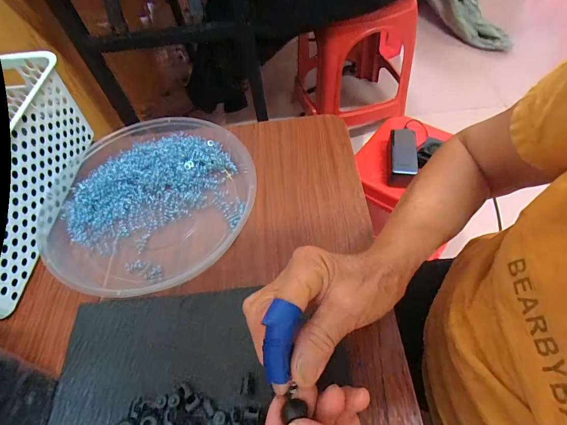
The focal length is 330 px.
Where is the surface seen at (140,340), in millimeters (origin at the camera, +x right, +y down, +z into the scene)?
(-129, 116, 295)

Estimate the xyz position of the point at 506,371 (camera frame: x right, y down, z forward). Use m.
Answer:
(0.172, 0.123, 0.253)

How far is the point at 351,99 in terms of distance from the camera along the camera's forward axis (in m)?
1.359

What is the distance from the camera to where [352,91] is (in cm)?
134.2

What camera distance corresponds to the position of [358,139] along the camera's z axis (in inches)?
44.17

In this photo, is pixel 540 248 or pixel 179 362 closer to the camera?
pixel 540 248

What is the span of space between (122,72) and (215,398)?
3.583ft

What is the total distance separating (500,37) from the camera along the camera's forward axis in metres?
1.326

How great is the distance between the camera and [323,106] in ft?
3.507

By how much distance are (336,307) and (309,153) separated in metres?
0.252

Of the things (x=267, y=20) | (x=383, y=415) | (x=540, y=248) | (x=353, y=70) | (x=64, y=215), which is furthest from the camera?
(x=353, y=70)

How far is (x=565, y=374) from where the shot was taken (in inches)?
8.30

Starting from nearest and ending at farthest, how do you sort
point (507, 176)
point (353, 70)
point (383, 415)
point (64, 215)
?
point (383, 415), point (507, 176), point (64, 215), point (353, 70)

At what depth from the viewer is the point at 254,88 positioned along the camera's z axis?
1117 mm

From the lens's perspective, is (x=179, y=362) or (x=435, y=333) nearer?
(x=179, y=362)

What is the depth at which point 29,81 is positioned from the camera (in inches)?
16.24

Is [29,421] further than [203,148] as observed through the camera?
No

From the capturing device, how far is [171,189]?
39.2 centimetres

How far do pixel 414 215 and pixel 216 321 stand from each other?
0.200 meters

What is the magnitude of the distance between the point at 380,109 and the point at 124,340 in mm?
980

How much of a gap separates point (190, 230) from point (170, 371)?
0.476 feet

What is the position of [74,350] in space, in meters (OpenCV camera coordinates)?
(-0.189, 0.125, 0.295)

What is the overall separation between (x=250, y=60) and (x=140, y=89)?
412 millimetres
